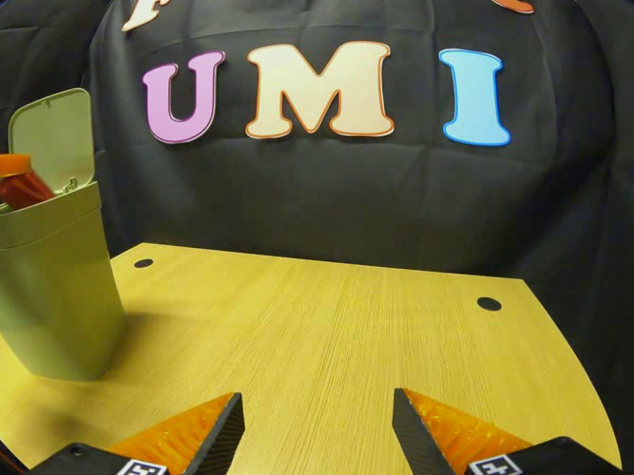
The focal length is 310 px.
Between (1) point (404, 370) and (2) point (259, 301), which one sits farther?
(2) point (259, 301)

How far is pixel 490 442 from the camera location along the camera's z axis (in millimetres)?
76

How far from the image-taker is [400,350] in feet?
1.290

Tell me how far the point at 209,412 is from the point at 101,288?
35.4 cm

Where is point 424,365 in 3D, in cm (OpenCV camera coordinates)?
(14.3, 18.3, 36.0)

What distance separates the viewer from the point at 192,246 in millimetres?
832

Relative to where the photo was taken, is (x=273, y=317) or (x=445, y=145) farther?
(x=445, y=145)

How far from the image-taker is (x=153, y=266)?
0.684m

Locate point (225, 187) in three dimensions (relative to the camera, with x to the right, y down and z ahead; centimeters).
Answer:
(-22.4, -14.8, 75.5)

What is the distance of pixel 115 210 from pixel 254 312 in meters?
0.705

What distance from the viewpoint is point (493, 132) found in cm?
56.5

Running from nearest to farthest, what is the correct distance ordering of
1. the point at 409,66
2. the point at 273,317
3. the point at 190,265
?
1. the point at 273,317
2. the point at 409,66
3. the point at 190,265

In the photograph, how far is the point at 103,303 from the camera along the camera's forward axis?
13.91 inches

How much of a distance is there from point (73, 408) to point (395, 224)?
2.307ft

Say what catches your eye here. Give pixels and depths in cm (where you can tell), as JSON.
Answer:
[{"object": "can", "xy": [22, 190]}, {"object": "table", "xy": [318, 332], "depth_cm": 43.6}, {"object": "bin", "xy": [43, 294], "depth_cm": 23.7}]

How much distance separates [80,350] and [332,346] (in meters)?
0.340

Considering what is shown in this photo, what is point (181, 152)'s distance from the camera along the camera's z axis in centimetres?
75.0

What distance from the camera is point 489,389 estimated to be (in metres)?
0.300
